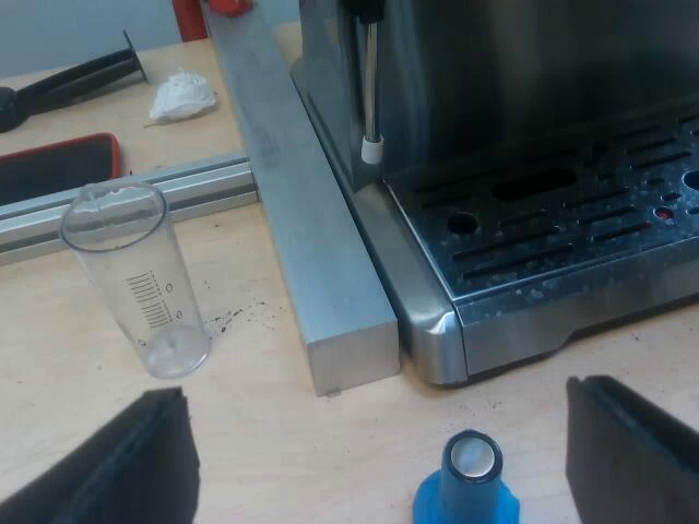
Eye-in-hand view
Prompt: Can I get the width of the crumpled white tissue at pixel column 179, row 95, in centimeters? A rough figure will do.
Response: I'd put it at 5 cm.

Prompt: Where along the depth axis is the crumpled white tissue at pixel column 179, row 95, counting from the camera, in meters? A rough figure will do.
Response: I'd estimate 0.57 m.

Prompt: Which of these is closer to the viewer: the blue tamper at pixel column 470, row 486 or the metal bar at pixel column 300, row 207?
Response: The blue tamper, by the look of it.

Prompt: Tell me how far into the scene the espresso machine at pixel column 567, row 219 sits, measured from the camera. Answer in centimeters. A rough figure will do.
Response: Depth: 39 cm.

